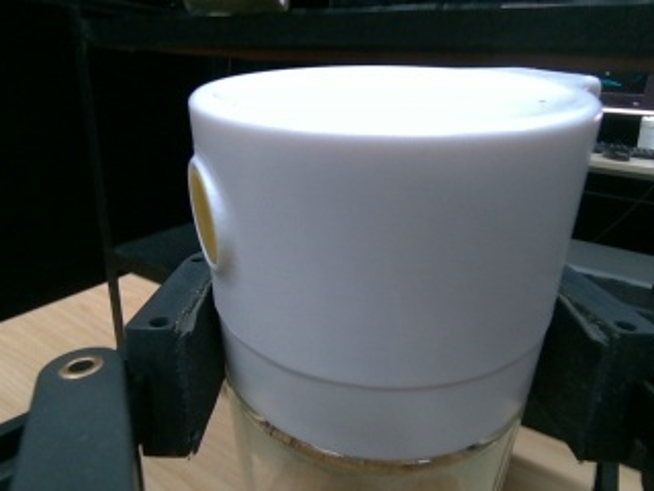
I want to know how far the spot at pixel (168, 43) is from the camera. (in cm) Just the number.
24.7
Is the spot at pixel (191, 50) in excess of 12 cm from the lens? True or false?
true
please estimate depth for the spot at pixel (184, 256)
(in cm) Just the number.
30.7
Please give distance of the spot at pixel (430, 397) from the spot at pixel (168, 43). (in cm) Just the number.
25.0
